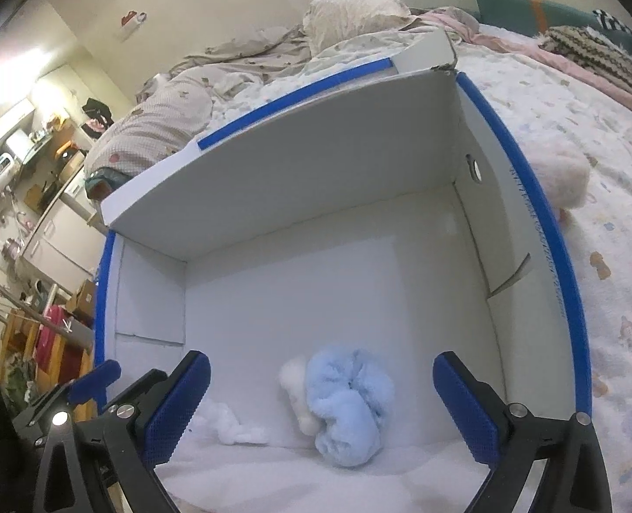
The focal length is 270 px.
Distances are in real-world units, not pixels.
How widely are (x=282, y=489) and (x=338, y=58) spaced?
95.9cm

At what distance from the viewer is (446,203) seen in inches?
8.47

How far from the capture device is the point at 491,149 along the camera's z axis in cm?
10.9

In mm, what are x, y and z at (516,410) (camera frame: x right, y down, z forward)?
(61, 46, 55)

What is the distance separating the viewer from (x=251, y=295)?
0.27m

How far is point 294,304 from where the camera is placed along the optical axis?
243 millimetres

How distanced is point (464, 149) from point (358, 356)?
0.17 meters

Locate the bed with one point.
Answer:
(623, 246)

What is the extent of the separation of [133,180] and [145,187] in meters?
0.02

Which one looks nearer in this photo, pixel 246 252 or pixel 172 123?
pixel 246 252

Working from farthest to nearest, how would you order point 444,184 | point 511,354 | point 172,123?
point 172,123 > point 444,184 > point 511,354

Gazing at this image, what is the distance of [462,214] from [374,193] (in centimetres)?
8.1

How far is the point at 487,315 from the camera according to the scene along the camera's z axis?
6.82 inches

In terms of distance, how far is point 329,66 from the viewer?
69.2 cm

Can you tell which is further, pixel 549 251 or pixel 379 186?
pixel 379 186

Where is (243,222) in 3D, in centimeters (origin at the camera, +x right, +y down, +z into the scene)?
(-7.3, -3.5, 26.1)

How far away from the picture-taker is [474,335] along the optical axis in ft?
0.57

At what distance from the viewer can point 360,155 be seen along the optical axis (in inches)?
7.47
